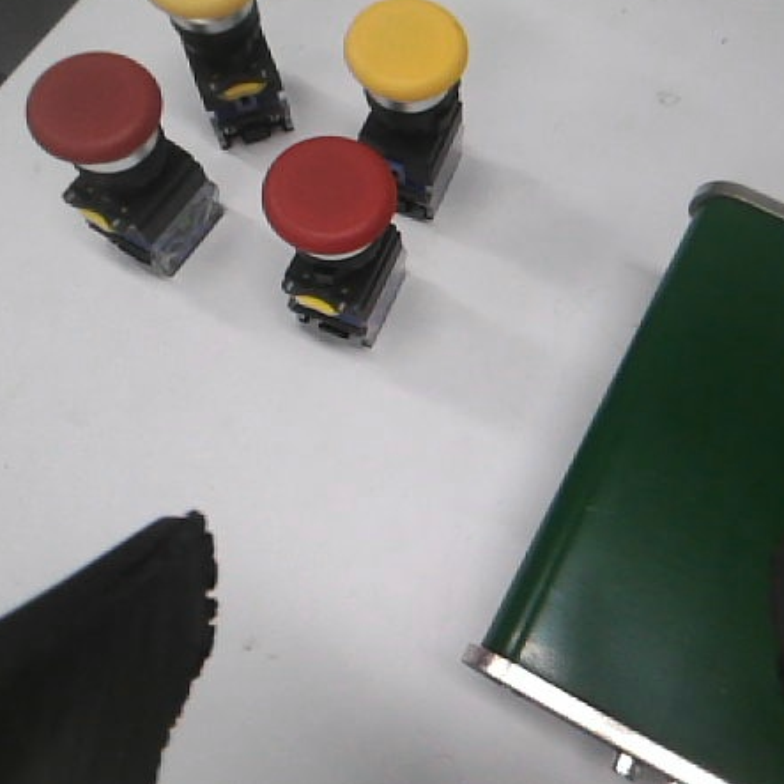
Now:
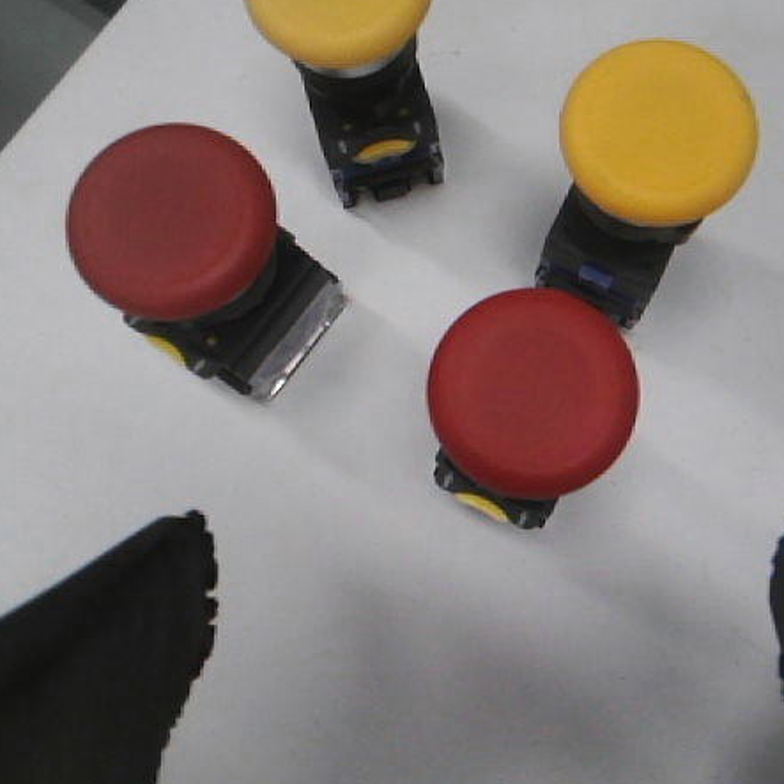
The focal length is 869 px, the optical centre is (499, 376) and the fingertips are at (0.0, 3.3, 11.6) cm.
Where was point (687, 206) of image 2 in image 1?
[426, 87]
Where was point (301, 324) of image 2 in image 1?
[189, 213]
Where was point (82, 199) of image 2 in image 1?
[36, 91]
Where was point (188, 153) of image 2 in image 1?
[105, 66]
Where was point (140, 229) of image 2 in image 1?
[73, 107]
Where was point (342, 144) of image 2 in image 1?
[212, 85]
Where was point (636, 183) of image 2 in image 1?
[392, 75]
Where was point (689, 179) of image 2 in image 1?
[425, 71]
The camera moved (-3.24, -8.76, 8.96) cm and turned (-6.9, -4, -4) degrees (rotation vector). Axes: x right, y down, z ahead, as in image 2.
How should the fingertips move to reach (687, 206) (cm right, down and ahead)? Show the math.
Match in image 1: (426, 87)
Lens distortion: small
Without the rotation = (426, 87) rotated by (6.9, 4, 4) degrees = (510, -36)
Parallax in y = -36 − 206 = -242 px
Pixels from centre = -36 − 376 = -412 px
Depth = (focal length × move down − pixels from centre × move ahead) / parallax = (869 × (-8.76) − (-412) × 8.96) / (-242) = (-7612.44 − (-3691.52)) / (-242) = -3920.92 / (-242) = 16.2 cm
Right of the camera = (x − centre x) × depth / focal length = (687 − 499) × 16.2 / 869 = 3.5 cm
Down from the camera = (y − centre y) × depth / focal length = (206 − 376) × 16.2 / 869 = -3.2 cm
From the fingertips = (right, down, depth) − fingertips = (3.5, -3.2, 16.2) − (0.0, 3.3, 11.6) = (3.5, -6.5, 4.6) cm
Between the fingers? no
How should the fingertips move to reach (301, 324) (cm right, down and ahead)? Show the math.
Match in image 1: (189, 213)
Lens distortion: small
Without the rotation = (189, 213) rotated by (6.9, 4, 4) degrees = (263, 87)
Parallax in y = 87 − 324 = -237 px
Pixels from centre = 87 − 376 = -289 px
Depth = (focal length × move down − pixels from centre × move ahead) / parallax = (869 × (-8.76) − (-289) × 8.96) / (-237) = (-7612.44 − (-2589.44)) / (-237) = -5023 / (-237) = 21.2 cm
Right of the camera = (x − centre x) × depth / focal length = (301 − 499) × 21.2 / 869 = -4.8 cm
Down from the camera = (y − centre y) × depth / focal length = (324 − 376) × 21.2 / 869 = -1.3 cm
From the fingertips = (right, down, depth) − fingertips = (-4.8, -1.3, 21.2) − (0.0, 3.3, 11.6) = (-4.8, -4.6, 9.6) cm
Between the fingers? no
